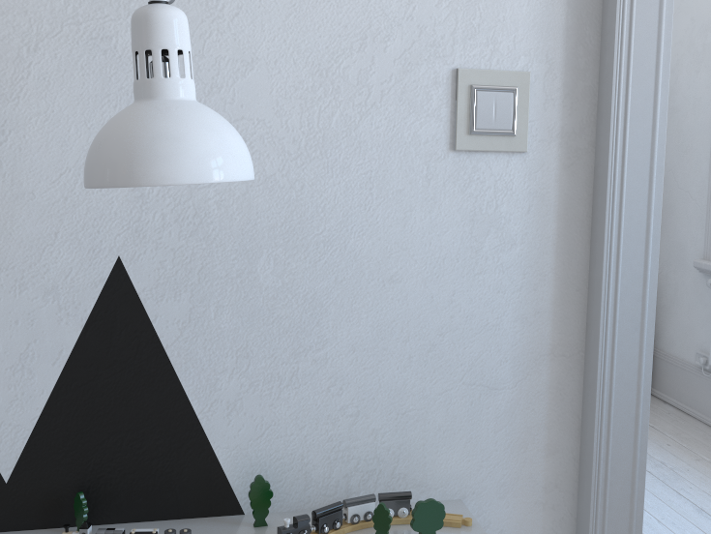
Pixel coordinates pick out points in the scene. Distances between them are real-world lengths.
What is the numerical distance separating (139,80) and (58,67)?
29 cm

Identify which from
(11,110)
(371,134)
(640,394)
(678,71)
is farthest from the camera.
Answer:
(678,71)

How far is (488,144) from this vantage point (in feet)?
4.46

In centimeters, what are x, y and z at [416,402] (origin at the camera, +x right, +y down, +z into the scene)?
(10, 22, 140)

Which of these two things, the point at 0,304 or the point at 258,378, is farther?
the point at 258,378

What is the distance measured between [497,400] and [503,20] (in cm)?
62

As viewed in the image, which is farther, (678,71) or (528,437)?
(678,71)

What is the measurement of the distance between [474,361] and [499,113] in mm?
406

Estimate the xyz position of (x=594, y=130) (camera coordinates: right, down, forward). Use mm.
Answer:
(395, -226, 1397)

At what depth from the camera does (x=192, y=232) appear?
130 cm

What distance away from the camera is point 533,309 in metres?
1.42

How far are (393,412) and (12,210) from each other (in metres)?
0.65

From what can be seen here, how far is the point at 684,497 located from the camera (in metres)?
3.03

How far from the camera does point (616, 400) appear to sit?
142 centimetres

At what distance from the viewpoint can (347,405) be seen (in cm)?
138

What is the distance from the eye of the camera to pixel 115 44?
4.09ft

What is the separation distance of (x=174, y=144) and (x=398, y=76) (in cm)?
48

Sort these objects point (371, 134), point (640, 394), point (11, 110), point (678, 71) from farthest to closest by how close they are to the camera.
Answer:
point (678, 71) → point (640, 394) → point (371, 134) → point (11, 110)

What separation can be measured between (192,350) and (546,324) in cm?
58

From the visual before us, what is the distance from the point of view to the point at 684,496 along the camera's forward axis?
9.97ft

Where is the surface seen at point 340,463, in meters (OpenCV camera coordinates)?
(-0.02, 0.32, 1.39)

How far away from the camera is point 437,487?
1431 mm

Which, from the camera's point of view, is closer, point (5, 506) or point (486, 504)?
point (5, 506)
